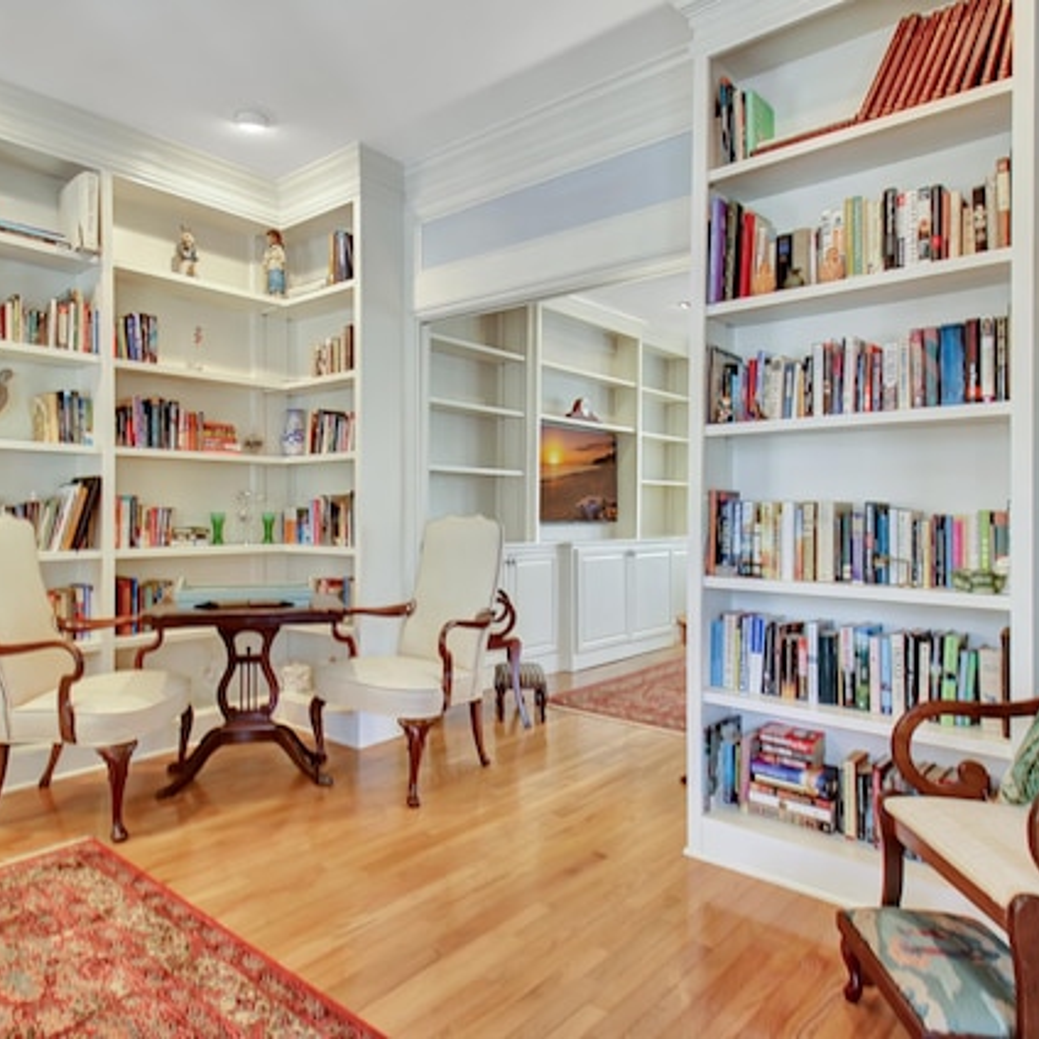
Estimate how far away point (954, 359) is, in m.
2.121
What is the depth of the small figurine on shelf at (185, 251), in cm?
387.8
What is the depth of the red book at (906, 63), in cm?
215.0
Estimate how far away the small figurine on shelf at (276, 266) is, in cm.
410.2
